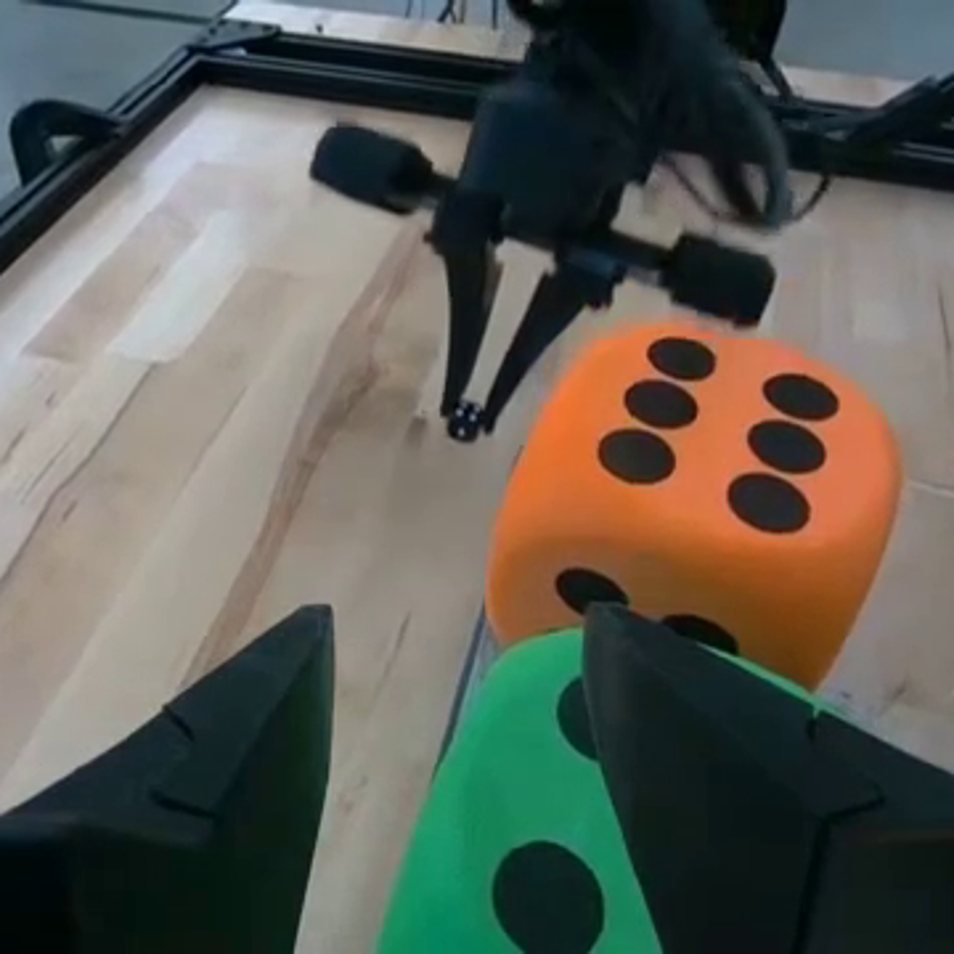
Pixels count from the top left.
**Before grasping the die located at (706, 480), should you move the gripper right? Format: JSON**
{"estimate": true}

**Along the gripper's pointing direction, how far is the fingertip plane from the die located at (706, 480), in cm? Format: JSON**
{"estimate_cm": 7.7}

